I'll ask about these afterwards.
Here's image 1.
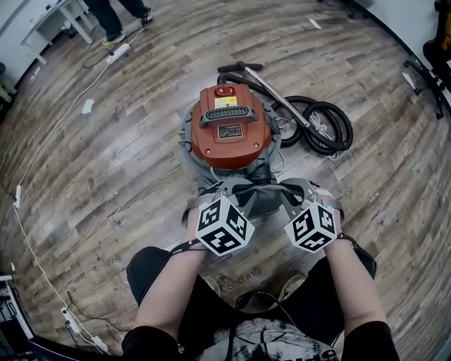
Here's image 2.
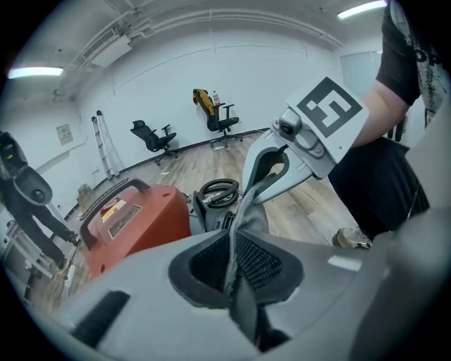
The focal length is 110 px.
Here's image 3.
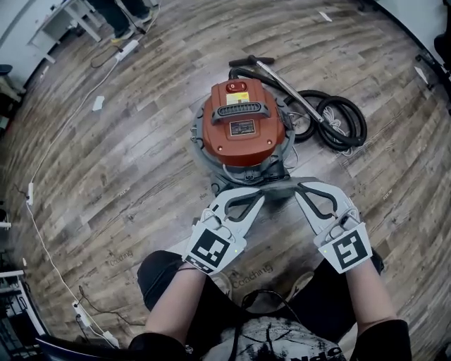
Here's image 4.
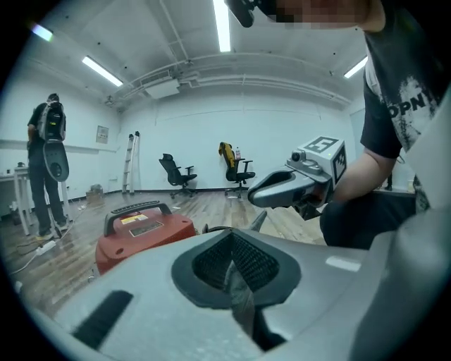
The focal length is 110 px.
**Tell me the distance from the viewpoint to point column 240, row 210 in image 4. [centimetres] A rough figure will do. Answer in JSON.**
{"estimate_cm": 140}

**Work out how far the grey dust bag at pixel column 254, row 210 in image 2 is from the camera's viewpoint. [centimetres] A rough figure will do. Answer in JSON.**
{"estimate_cm": 15}

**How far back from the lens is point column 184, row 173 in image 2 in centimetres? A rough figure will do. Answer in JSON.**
{"estimate_cm": 129}

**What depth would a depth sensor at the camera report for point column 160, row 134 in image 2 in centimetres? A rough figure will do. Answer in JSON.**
{"estimate_cm": 211}

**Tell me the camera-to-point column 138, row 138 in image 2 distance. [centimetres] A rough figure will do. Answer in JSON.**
{"estimate_cm": 201}

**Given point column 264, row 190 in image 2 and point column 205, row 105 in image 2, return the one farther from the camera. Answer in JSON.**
{"estimate": "point column 205, row 105 in image 2"}

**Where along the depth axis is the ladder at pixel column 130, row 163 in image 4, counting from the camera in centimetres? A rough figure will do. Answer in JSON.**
{"estimate_cm": 257}

